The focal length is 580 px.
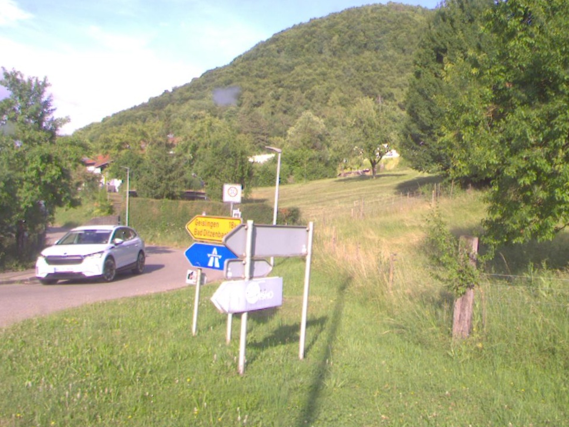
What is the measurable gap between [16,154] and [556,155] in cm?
1655

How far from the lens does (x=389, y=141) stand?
210ft

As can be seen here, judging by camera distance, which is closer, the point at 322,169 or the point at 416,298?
the point at 416,298

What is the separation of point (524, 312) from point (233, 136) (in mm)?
37430

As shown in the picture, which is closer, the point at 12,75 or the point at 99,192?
the point at 12,75

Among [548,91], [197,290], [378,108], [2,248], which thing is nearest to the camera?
[548,91]

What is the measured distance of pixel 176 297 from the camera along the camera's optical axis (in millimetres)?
12573

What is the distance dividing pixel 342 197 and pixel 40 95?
86.3ft

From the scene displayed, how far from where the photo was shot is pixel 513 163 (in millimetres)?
8983

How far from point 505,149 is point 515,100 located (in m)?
2.14

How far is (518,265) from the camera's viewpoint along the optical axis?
13.5 metres

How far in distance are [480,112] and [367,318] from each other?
4.41 metres

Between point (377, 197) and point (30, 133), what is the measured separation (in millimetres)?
26002

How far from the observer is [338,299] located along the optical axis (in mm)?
12805

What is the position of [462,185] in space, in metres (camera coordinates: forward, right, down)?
(36.52, 11.65, -1.77)

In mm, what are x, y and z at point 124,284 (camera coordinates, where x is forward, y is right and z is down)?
(16344, -4221, 1848)

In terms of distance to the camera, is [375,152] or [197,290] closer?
[197,290]

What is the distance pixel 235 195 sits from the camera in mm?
30876

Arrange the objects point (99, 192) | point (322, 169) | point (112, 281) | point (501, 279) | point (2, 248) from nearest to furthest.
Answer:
point (501, 279) → point (112, 281) → point (2, 248) → point (99, 192) → point (322, 169)

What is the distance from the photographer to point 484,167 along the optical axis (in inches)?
362

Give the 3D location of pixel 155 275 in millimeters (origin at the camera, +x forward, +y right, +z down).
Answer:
(19312, -4064, 1909)

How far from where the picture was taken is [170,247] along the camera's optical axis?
1315 inches

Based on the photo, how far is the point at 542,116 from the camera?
9.30m
